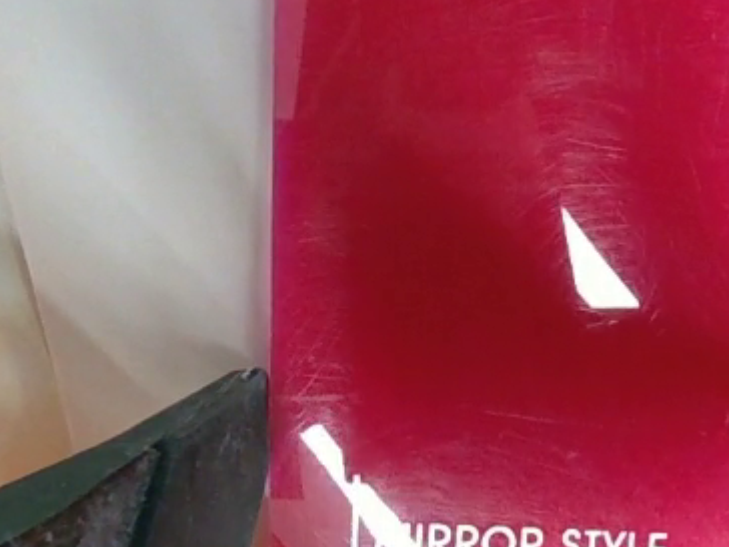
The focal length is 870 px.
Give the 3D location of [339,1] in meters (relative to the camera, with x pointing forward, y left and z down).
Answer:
(0.137, 0.003, -0.042)

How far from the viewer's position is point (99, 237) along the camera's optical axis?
0.506 ft

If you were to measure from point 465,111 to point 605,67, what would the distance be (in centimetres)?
2.3

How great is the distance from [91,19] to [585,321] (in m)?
0.092

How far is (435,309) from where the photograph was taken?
0.485ft

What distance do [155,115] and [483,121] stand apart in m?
0.053

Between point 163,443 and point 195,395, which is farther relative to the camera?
point 195,395

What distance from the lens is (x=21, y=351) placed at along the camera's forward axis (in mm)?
168

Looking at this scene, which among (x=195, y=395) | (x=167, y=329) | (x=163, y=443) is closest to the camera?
(x=163, y=443)

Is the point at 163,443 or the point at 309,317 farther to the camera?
the point at 309,317

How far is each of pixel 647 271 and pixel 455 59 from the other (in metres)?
0.048

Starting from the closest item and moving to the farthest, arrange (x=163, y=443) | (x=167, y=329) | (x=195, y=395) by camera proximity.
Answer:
(x=163, y=443) → (x=195, y=395) → (x=167, y=329)

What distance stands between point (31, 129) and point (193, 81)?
0.089ft

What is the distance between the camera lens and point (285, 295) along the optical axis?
0.498 ft

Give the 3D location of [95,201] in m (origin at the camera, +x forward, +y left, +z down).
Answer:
(0.152, 0.043, -0.012)

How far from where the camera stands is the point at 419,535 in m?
0.159

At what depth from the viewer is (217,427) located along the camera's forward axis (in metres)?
0.128

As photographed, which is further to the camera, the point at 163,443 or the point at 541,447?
the point at 541,447

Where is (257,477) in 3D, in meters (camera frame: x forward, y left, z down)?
(0.146, 0.017, 0.033)

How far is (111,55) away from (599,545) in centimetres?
11.9

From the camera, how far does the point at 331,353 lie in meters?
0.153

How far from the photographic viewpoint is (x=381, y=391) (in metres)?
0.153

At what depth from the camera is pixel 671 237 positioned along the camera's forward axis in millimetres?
140
